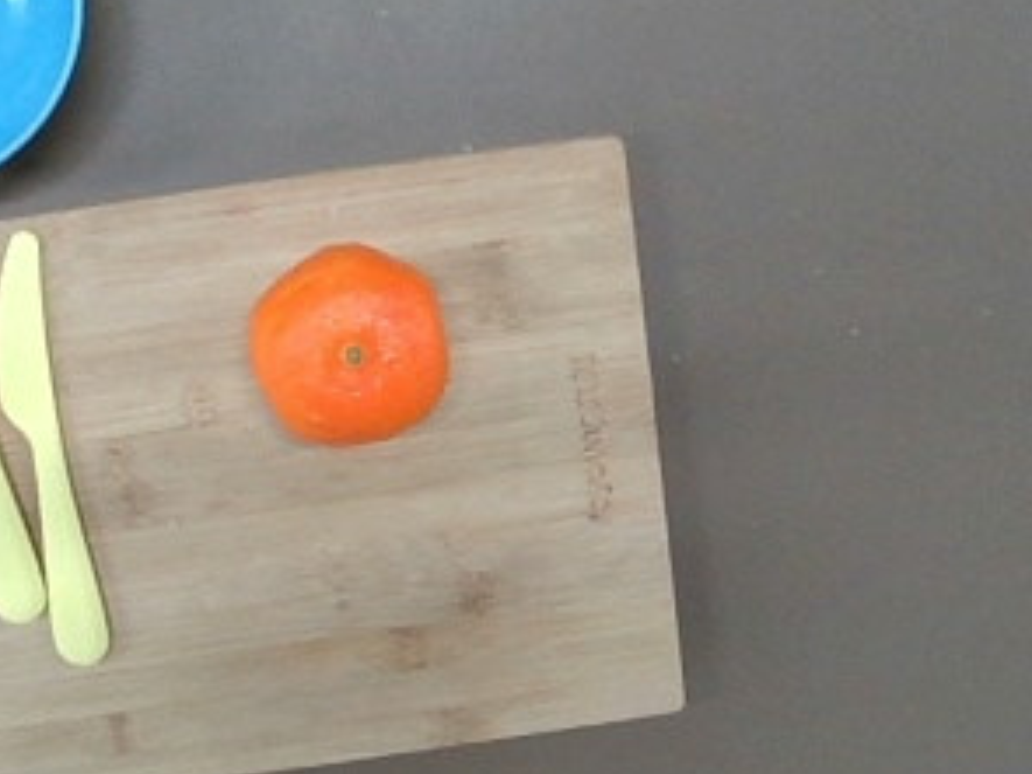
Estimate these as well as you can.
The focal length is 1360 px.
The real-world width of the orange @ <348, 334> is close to 6.8 cm.
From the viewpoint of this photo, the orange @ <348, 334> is 47.4 cm away.
